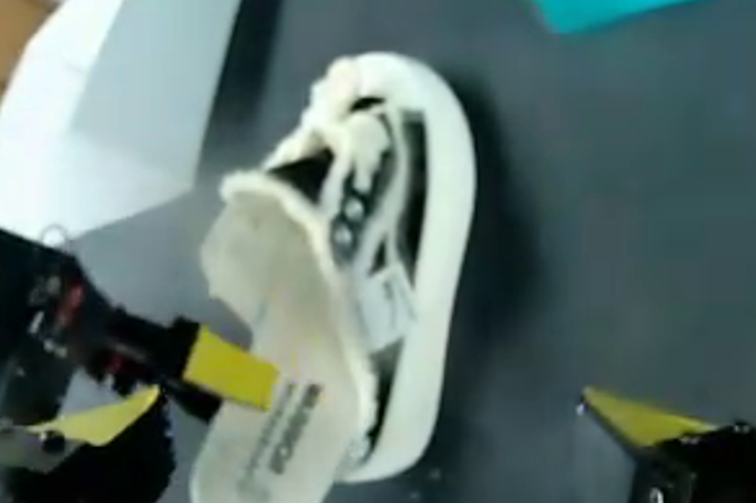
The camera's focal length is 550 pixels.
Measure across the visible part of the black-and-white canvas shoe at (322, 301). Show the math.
Actual size: about 13.0 cm
Edges: (210, 282), (449, 324)
Size in the image = sqrt((449 - 210)^2 + (324 - 282)^2) = 243 px
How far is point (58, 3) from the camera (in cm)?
153.0
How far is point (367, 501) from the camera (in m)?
0.285
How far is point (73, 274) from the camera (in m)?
0.232
